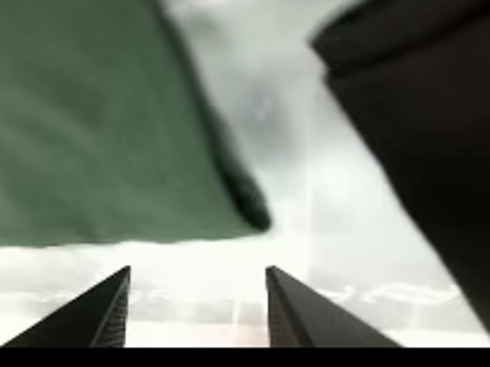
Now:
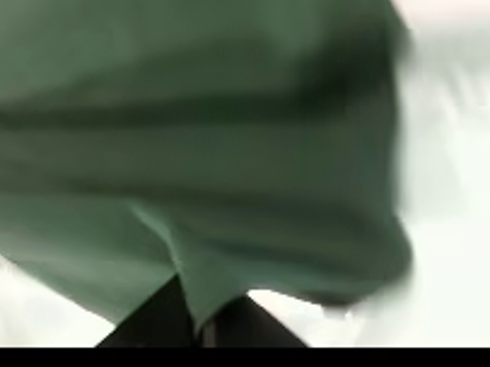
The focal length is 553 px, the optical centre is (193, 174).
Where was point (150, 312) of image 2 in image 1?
on the gripper
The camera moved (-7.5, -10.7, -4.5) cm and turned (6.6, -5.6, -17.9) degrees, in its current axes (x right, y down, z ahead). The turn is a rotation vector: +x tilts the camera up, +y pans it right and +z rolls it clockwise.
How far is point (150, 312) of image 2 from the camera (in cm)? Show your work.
Match in image 1: it moves with the camera, so can't triangulate
Depth by eye ≈ 15.1 cm
